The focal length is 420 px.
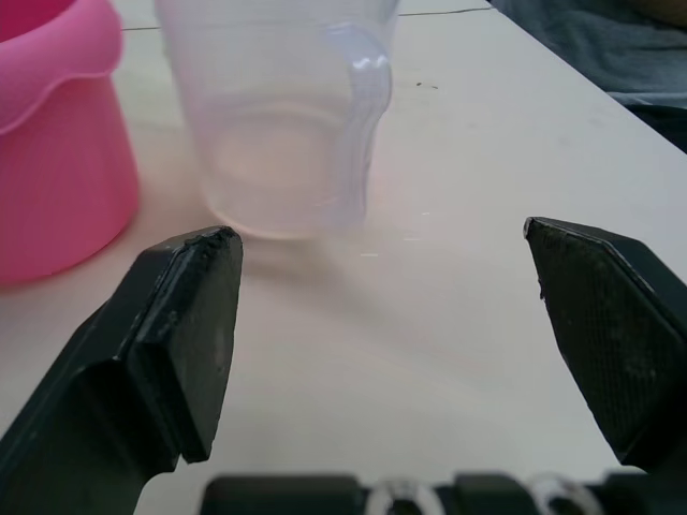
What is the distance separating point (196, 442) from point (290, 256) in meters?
0.124

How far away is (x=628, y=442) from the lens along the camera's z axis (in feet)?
0.212

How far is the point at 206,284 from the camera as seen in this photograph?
71 mm

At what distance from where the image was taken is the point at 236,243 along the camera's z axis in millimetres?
94

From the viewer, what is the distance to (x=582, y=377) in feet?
0.251

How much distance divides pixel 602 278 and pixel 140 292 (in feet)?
0.245

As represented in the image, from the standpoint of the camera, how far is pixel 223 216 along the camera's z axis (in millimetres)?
200

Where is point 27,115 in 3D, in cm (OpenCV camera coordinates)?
(-9.0, -3.9, 11.8)

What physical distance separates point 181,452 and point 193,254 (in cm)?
3.2

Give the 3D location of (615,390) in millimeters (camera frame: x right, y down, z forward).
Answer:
(44, 22, 67)

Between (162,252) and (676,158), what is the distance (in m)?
0.325

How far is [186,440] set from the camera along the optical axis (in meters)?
0.066

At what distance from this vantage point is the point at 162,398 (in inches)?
2.37

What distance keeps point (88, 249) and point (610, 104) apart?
36.7cm

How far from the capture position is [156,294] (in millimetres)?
62

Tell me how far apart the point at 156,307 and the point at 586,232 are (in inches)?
3.06

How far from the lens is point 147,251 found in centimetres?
7.2

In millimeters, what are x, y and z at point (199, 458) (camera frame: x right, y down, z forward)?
(-24, 34, 69)
